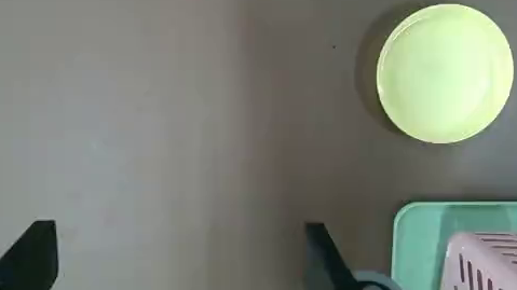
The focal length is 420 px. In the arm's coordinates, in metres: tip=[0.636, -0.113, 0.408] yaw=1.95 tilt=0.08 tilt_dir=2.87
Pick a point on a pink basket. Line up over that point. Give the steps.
Pink basket: pixel (499, 270)
Going straight down, the gripper lands at: (189, 110)
Offset right in the picture ≈ 0.295 m
Offset up in the picture ≈ -0.135 m
Picture right, in the arm's axes = (cos(yaw), sin(yaw)) = (cos(1.95), sin(1.95)) = (-0.370, 0.929)
Picture up, in the arm's axes = (-sin(yaw), cos(yaw)) = (-0.929, -0.370)
Move = offset right × picture right + offset up × picture up = 0.295 × (-0.370, 0.929) + (-0.135) × (-0.929, -0.370) = (0.016, 0.324) m
New position = tip + move = (0.636, -0.113) + (0.016, 0.324) = (0.652, 0.211) m
Distance to move = √(0.016² + 0.324²) = 0.324 m
Lined up before moving (within 0.02 m)? 0.324 ≥ 0.02, so no
